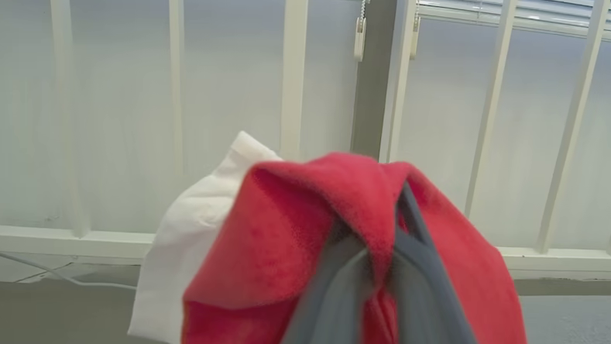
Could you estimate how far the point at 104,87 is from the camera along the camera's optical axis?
0.986 meters

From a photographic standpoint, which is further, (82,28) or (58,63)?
(82,28)

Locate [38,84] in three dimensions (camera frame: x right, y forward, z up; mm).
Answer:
(-630, 978, 211)

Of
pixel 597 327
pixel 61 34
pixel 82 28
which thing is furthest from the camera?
pixel 82 28

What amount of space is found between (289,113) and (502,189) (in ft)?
2.206

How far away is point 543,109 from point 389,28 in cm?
48.9

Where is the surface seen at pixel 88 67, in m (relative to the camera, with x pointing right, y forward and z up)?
(-0.514, 0.973, 0.251)

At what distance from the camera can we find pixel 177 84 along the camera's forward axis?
724 mm

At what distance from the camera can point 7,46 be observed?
37.29 inches

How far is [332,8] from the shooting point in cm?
91.4

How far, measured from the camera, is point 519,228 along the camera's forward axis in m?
1.041

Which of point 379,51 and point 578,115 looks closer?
point 578,115

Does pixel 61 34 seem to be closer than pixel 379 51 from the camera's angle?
Yes

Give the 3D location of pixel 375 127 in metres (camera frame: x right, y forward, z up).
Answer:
(0.174, 0.928, 0.111)

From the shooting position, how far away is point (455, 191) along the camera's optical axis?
3.356 ft

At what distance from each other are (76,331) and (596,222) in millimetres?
1298

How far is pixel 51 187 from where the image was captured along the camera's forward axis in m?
1.059

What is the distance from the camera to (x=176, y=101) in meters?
0.737

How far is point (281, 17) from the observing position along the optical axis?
35.80 inches

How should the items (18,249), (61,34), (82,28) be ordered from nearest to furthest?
1. (61,34)
2. (18,249)
3. (82,28)

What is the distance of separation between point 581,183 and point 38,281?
4.655 ft

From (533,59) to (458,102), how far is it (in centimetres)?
22.2

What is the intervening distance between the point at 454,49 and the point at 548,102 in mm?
305
